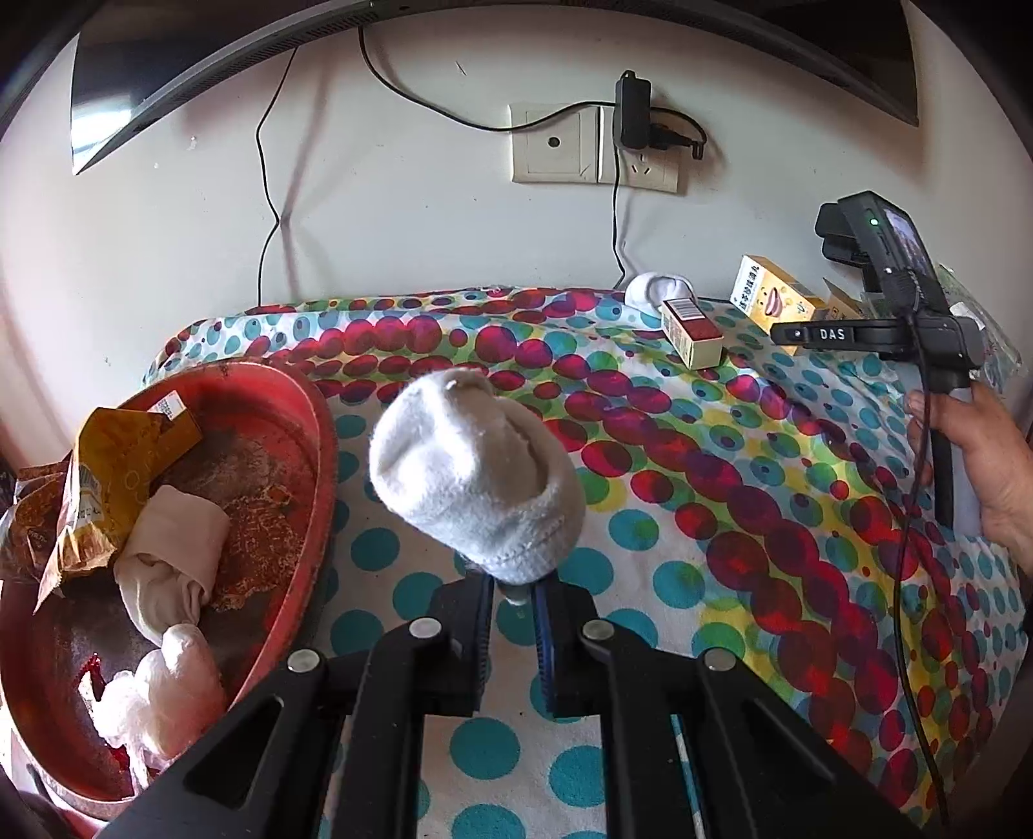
In the real world, the longest dimension of the rolled white sock is about 2.2 inches.
The width across the rolled white sock works out to 1.5 inches.
Between the charger and the rolled white sock, the one that comes first in depth is the rolled white sock.
From the lens, the yellow box is about 10.5 inches away.
